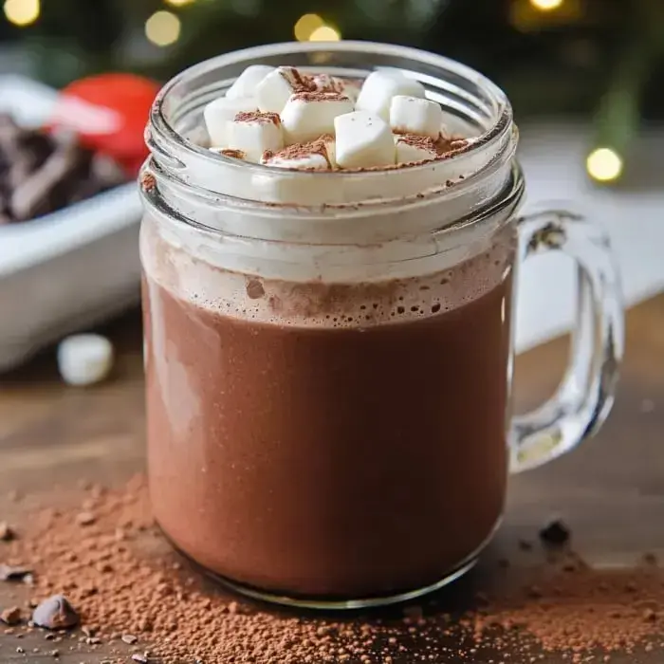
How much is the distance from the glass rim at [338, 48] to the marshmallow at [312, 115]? I get 5.1 cm.
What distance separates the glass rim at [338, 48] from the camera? About 42.3 cm from the camera.
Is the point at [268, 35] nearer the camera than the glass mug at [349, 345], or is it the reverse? The glass mug at [349, 345], I think.
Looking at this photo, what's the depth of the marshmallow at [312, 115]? Roughly 37.8 cm.
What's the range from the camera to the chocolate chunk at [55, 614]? I'd estimate 39.5 cm.
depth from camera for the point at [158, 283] I'd say 38.9 cm.
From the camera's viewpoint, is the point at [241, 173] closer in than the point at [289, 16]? Yep.
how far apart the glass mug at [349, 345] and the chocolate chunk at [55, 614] Somewhere around 9.3 cm.
